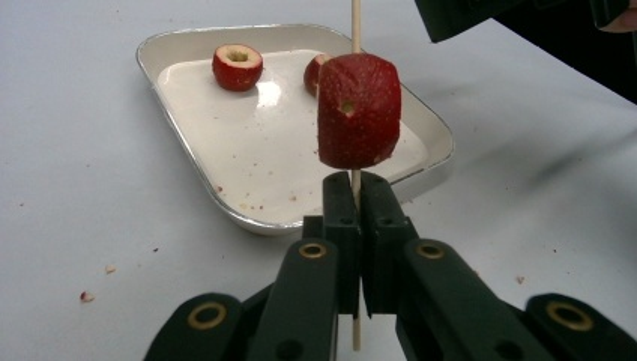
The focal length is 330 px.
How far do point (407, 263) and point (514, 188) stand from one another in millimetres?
183

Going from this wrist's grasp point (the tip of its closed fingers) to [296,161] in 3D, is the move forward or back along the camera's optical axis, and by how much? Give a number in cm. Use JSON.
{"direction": "forward", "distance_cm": 5.9}

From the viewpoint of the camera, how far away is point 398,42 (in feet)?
1.040

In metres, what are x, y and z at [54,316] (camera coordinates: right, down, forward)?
(-0.086, 0.044, 0.105)

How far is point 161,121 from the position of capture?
17.2 centimetres

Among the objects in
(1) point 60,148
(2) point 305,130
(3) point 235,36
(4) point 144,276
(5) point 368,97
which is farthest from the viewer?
(3) point 235,36

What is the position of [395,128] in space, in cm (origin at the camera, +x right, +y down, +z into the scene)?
(1.8, -1.2, 7.6)

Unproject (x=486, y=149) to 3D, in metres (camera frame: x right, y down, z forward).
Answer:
(0.120, -0.022, 0.233)

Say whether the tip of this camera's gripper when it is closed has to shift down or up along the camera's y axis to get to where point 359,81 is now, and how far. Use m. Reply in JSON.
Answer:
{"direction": "up", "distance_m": 0.029}

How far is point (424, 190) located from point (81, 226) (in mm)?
166

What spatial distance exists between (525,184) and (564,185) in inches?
1.42

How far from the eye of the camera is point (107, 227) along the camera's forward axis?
0.128 metres

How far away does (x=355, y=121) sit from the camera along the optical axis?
73 millimetres

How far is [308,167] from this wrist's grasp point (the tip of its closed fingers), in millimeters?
63

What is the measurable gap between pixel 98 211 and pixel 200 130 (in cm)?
6.2

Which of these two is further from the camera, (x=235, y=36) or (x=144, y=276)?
(x=235, y=36)

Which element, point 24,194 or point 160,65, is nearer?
point 24,194

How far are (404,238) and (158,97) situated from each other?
13.8 cm

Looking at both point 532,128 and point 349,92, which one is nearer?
point 349,92

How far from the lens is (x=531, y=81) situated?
337mm

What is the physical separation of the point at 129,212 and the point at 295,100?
116 mm

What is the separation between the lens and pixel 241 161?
0.537 ft

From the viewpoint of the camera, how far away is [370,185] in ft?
0.288

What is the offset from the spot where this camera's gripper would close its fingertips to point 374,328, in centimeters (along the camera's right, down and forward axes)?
(1.2, 5.0, 1.2)

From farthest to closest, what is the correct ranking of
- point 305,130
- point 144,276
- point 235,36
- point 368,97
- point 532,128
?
point 532,128 → point 235,36 → point 305,130 → point 144,276 → point 368,97

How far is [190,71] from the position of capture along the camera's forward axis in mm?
200

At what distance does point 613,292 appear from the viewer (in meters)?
0.173
